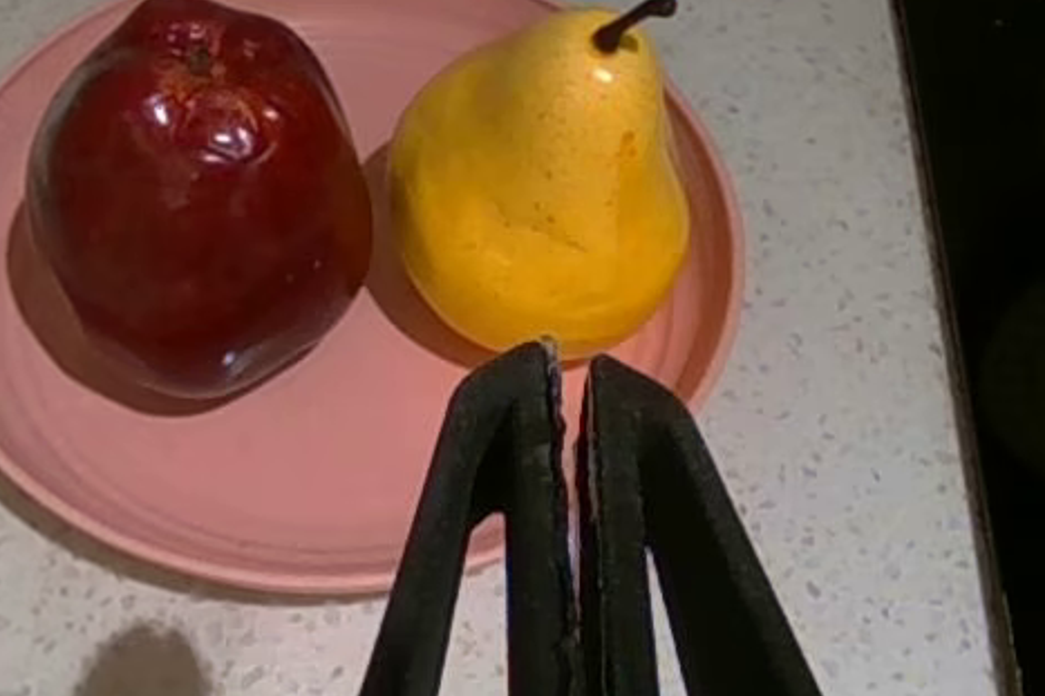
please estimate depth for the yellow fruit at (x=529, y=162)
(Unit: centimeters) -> 30.6cm
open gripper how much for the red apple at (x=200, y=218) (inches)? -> 2.7in
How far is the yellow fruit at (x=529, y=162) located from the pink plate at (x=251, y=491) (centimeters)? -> 9.7cm
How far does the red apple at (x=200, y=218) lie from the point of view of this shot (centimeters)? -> 28.9cm
